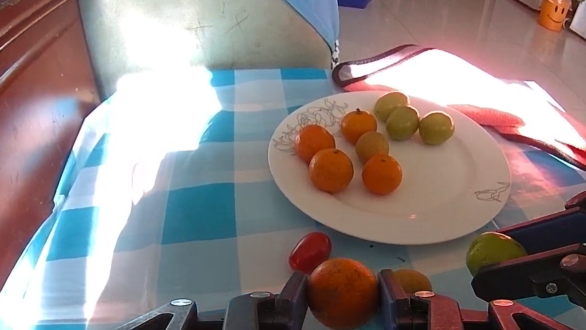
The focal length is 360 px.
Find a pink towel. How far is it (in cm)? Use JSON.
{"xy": [506, 119], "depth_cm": 34.8}
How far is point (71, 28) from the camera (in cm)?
28.0
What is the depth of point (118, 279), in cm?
20.6
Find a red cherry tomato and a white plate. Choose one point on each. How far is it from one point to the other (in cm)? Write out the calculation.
Red cherry tomato: pixel (310, 251), depth ≈ 22.1 cm
White plate: pixel (442, 206), depth ≈ 26.6 cm
Offset across the image ≈ 9.8 cm
Depth offset = 26.6 - 22.1 = 4.5 cm
Straight-line distance = √(offset across the image² + depth offset²) = √(9.8² + 4.5²) = 10.8 cm
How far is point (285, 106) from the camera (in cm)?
37.3
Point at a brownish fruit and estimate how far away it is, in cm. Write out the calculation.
Location: (372, 145)
Edges: (356, 152), (386, 139)
Apparent size = √((386 - 356)² + (152 - 139)²) = 33 px
Physical size ≈ 2.7 cm
Depth = focal length · physical size / apparent size = 360 · 2.7 / 33 = 29.5 cm
